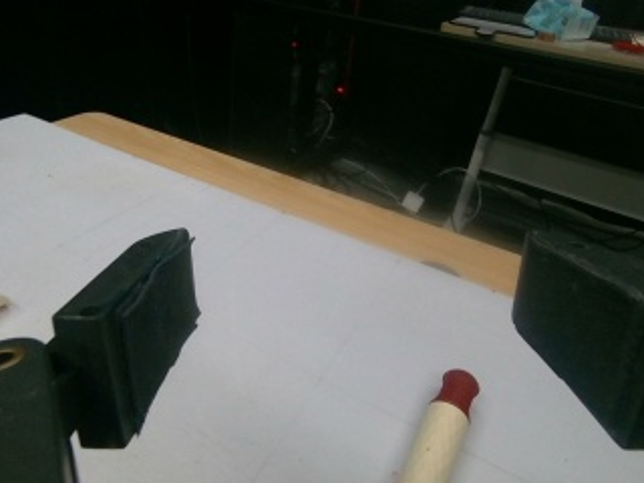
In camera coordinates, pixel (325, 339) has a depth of 299 mm.
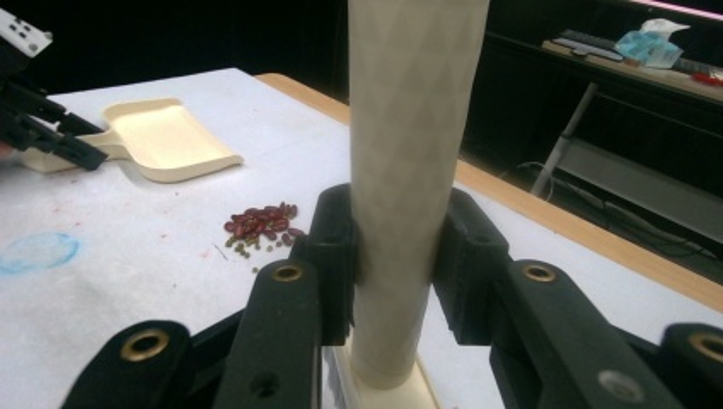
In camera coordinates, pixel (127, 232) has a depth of 315 mm.
